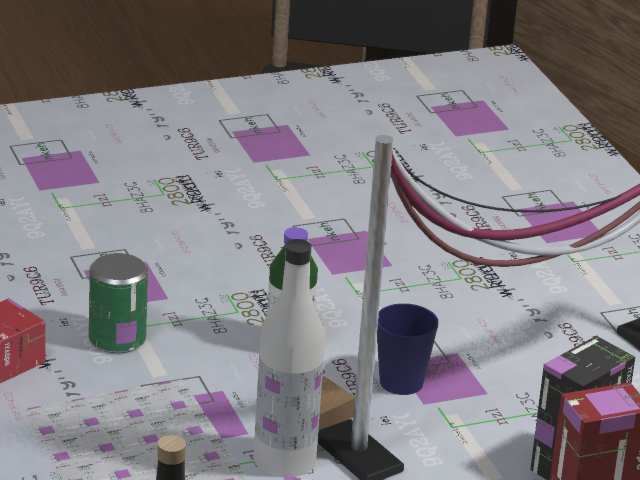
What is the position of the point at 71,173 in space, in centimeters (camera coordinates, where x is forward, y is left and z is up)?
(362.7, 35.7, 9.5)

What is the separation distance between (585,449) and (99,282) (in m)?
0.675

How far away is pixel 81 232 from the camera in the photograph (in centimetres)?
348.7

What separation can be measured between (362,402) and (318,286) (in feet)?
1.344

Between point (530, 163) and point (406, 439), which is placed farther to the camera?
point (530, 163)

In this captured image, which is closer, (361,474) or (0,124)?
(361,474)

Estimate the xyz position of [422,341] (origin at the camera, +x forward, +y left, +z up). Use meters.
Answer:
(3.144, -0.127, -0.126)

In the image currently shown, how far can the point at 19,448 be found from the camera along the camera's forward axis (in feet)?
9.987

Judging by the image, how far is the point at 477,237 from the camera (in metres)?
3.008

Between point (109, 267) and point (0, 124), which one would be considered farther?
point (0, 124)

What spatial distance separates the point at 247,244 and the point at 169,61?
2.521m

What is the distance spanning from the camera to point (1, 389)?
10.331 ft

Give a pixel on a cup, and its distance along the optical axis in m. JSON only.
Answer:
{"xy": [405, 346], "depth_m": 3.142}

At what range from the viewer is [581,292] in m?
3.431

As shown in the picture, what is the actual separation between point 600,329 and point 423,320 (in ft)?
0.941

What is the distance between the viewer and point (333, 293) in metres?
3.390

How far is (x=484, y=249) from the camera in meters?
3.513

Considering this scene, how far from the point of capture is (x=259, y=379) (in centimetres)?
298.6
